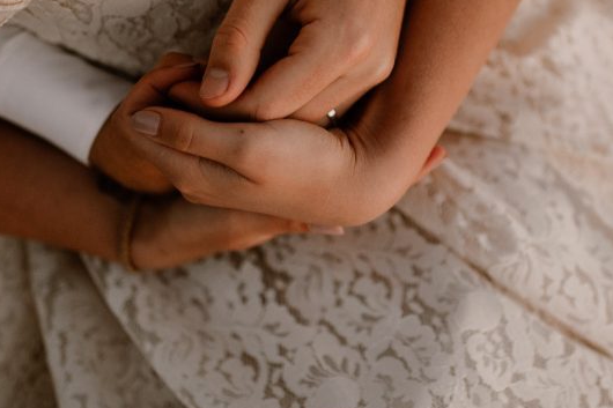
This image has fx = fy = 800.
Say the depth of the thin gold bracelet near (128, 232). In mm, please. Answer in JSON.
Answer: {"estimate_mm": 542}
